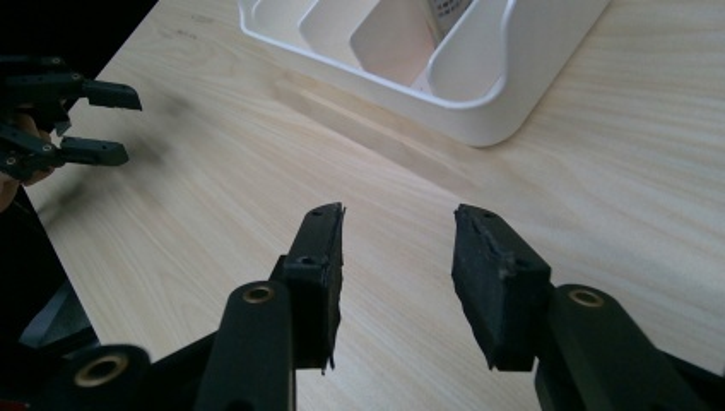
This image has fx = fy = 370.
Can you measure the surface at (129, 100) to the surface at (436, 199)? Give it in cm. 27.8cm.
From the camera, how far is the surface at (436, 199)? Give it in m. 0.209m.
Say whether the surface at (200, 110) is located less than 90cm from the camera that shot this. Yep.
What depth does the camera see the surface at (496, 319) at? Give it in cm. 7.2cm.
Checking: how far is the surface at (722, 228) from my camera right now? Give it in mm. 149mm.
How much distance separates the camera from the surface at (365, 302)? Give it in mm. 204mm.
